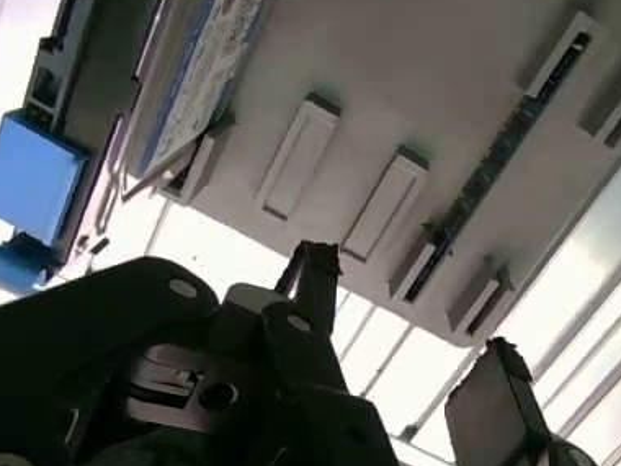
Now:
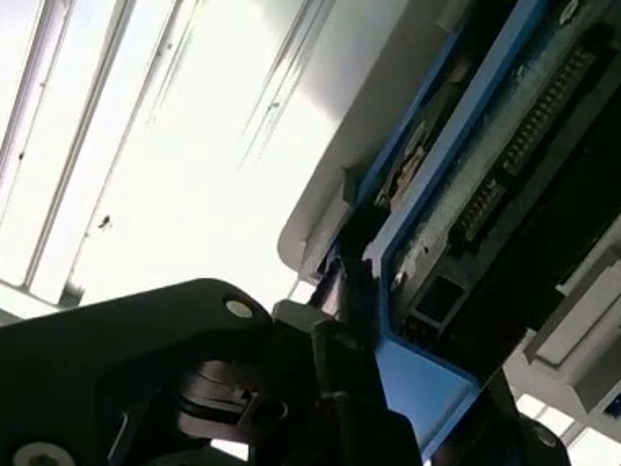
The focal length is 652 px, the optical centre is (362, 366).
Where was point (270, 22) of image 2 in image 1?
out of view
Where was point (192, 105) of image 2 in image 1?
[23, 26]
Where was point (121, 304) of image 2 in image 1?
on the gripper
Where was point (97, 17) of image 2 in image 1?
out of view
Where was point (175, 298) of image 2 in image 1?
on the gripper
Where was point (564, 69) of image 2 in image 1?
out of view
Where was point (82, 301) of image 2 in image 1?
out of view
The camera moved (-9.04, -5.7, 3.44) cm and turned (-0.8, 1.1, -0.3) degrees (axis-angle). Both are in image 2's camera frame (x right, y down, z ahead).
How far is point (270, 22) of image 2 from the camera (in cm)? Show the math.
In image 1: out of view, so can't triangulate
Depth ~ 23.1 cm
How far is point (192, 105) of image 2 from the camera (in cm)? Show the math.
In image 1: (23, 26)
Lens distortion: small
Without the rotation = (23, 26) rotated by (0.8, -1.1, 0.3) degrees = (6, 9)
Shift in x = 6 - 192 = -186 px
Pixels from centre = 6 - 362 = -356 px
Depth = (focal length * move right - pixels from centre * move ahead) / shift = (652 * (-9.04) - (-356) * 3.44) / (-186) = (-5894.08 - (-1224.64)) / (-186) = -4669.44 / (-186) = 25.1 cm
